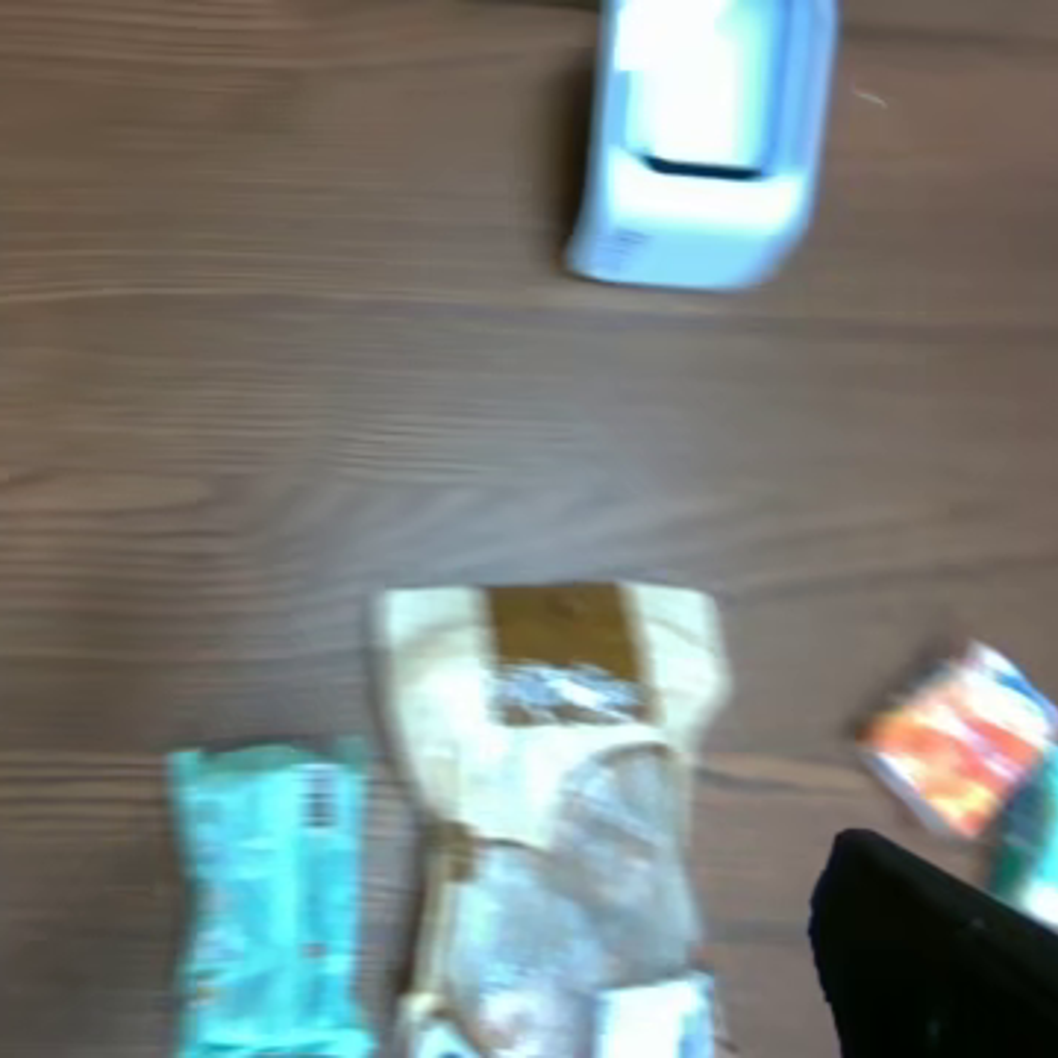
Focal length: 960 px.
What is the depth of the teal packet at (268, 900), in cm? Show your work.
Actual size ≈ 6.5 cm
Opposite edges: (195, 902), (356, 899)
Size in pixels = sqrt((356 - 195)^2 + (902 - 899)^2) = 161 px
Depth = focal length * actual size / size in pixels = 960 * 6.5 / 161 = 38.8 cm
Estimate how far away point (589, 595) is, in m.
0.425
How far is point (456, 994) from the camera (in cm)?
36.9
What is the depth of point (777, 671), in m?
0.442
